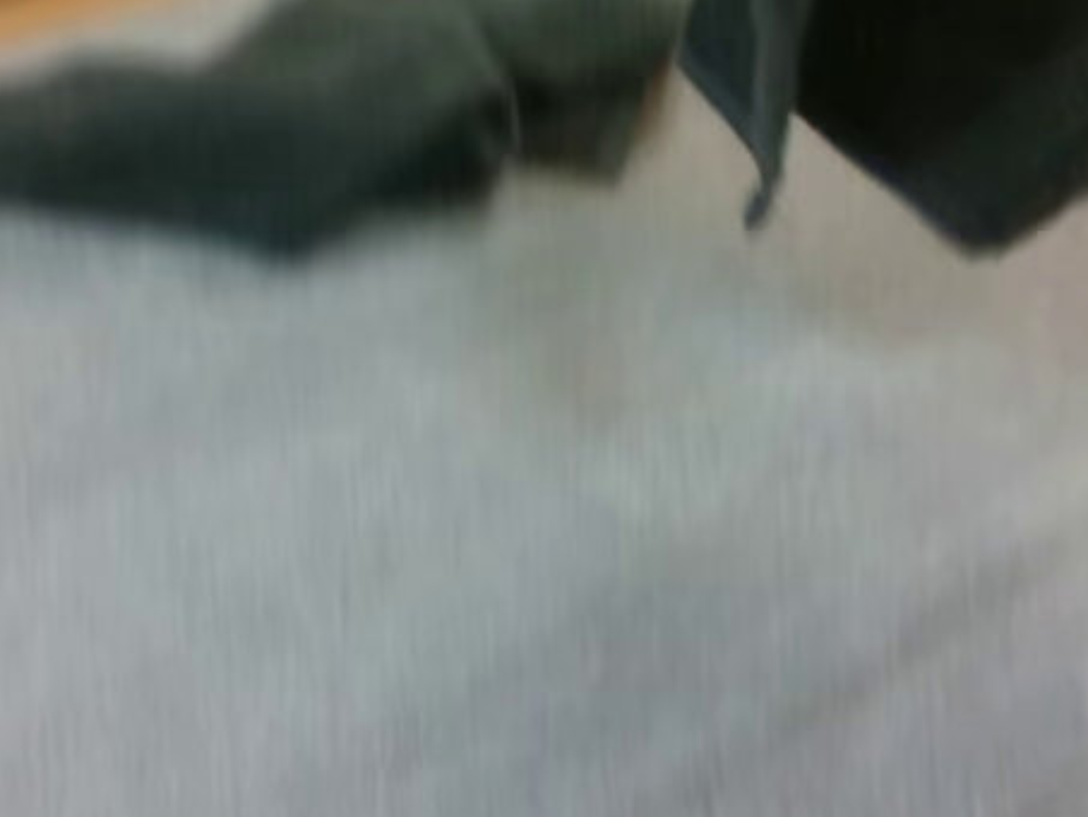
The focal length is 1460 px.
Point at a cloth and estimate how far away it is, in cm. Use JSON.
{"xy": [387, 90], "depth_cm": 53.3}
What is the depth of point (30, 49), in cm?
51.7
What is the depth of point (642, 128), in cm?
58.9
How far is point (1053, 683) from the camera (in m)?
0.458
